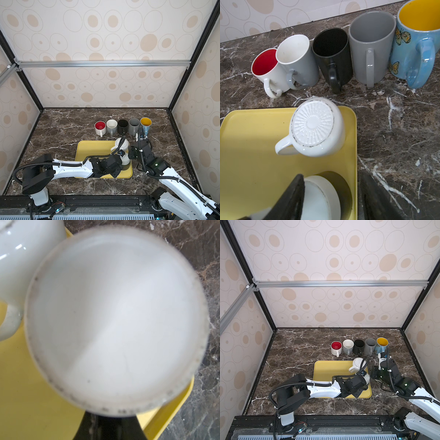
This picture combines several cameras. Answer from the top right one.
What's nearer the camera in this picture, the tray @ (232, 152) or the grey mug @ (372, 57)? the grey mug
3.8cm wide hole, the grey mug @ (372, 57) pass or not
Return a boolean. false
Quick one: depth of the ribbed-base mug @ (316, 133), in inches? 7.4in
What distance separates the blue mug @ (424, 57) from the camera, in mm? 185mm
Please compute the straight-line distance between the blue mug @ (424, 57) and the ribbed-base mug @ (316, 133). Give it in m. 0.194m
